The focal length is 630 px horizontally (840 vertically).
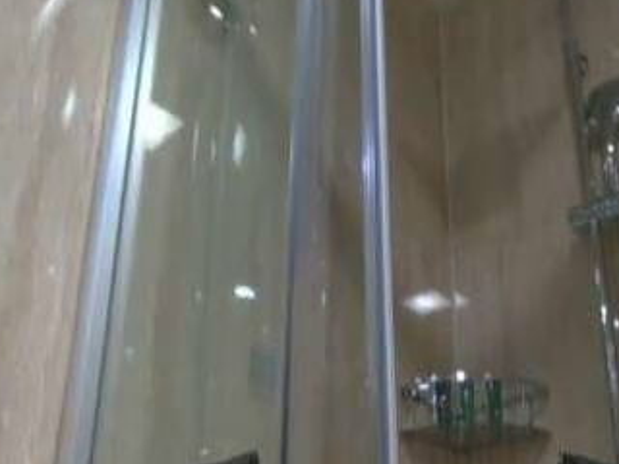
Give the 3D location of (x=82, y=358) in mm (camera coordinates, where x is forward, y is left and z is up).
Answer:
(848, 293, -124)

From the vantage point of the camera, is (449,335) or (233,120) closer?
(233,120)

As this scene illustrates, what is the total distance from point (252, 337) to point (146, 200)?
33.3 centimetres

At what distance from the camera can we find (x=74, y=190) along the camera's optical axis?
2.996 feet

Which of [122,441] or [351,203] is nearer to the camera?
[351,203]

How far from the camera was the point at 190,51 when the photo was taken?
36.76 inches

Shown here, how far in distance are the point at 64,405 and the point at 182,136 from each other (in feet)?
0.995

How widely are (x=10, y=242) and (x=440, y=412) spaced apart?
2.921ft

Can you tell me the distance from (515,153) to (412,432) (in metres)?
0.580

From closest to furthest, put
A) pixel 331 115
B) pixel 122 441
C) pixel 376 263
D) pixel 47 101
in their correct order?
pixel 376 263
pixel 331 115
pixel 122 441
pixel 47 101

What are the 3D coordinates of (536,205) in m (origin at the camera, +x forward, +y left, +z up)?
(1.434, -0.533, 0.047)

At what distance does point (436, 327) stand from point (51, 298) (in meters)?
0.903

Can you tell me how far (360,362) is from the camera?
1.783 feet

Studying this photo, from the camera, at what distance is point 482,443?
1.365 metres

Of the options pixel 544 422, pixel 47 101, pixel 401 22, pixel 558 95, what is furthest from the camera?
pixel 401 22

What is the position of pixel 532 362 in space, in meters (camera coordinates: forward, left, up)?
(1.352, -0.497, -0.217)

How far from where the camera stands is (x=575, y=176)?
4.481ft

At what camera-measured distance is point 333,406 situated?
0.542 meters

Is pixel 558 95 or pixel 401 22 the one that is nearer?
pixel 558 95

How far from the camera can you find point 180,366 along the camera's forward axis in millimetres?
728

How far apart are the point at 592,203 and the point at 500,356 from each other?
1.097 feet

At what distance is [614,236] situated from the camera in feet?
4.118

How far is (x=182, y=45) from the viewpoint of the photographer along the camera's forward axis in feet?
3.119
